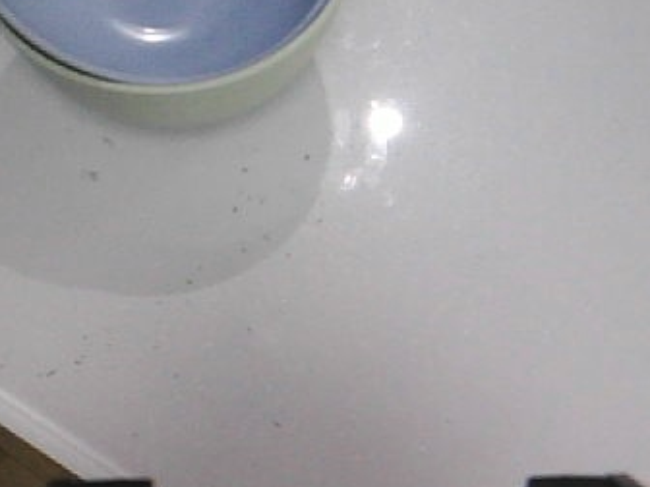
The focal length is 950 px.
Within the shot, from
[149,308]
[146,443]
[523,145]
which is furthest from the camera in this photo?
[523,145]

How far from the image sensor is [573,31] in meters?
0.403

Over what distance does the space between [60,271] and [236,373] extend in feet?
0.248

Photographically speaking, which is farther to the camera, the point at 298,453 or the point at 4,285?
the point at 4,285

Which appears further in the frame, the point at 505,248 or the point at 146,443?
the point at 505,248

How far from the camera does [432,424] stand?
0.327 metres

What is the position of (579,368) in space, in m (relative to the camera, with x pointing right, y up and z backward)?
(0.090, -0.044, -0.338)

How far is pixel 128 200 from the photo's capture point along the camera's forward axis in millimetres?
360

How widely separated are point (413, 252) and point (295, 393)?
0.070 m

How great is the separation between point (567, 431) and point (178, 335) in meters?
0.140

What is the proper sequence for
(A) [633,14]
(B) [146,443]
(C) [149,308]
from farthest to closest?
1. (A) [633,14]
2. (C) [149,308]
3. (B) [146,443]

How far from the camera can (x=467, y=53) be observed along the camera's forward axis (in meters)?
0.396

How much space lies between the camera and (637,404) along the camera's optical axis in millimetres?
333

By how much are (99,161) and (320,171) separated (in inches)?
3.34

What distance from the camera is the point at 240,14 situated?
0.378 metres

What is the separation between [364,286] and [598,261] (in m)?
0.088

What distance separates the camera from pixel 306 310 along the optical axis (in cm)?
34.4

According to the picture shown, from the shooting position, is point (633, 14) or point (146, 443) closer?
point (146, 443)

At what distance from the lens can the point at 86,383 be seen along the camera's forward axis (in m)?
0.328

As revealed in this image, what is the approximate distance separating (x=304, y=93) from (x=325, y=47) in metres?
0.025

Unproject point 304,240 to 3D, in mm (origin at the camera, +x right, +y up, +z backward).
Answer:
(-8, 1, -356)

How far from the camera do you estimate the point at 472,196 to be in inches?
14.43

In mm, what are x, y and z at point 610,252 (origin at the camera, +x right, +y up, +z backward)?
(107, -3, -358)
